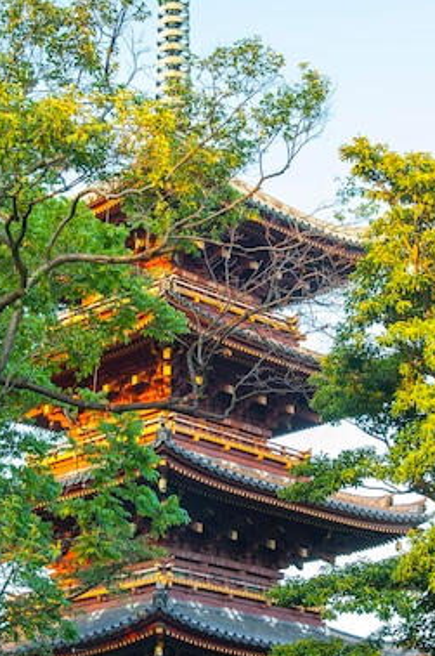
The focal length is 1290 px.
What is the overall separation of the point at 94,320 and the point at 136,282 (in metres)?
0.79

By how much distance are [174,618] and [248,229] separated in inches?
362

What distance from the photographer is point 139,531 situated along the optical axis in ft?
82.9

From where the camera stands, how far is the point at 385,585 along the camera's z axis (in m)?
17.4

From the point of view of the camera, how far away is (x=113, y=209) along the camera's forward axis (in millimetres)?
26835

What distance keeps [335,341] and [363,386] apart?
0.76 metres

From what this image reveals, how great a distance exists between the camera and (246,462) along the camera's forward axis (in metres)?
26.1

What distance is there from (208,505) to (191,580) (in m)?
1.90

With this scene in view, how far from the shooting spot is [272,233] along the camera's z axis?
2763 cm

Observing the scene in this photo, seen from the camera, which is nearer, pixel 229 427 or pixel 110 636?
pixel 110 636

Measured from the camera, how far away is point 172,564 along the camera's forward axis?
78.8 ft

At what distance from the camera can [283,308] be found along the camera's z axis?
17.0m

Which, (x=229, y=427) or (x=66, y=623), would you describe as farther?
(x=229, y=427)

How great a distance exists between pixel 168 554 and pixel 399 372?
26.4 ft

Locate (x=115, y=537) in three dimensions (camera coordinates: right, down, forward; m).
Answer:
(-1.44, 2.95, 18.25)

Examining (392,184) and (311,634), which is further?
(311,634)

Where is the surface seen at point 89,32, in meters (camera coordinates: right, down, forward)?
(-1.43, -3.31, 14.56)

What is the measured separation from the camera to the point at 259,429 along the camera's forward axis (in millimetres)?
27412

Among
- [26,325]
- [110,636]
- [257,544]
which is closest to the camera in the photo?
[26,325]

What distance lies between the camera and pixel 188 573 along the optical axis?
23.9m

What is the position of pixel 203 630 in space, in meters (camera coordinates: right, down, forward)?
(-0.24, 5.15, 21.92)

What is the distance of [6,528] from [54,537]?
12.4 metres

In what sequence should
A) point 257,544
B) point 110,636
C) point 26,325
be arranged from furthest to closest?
1. point 257,544
2. point 110,636
3. point 26,325
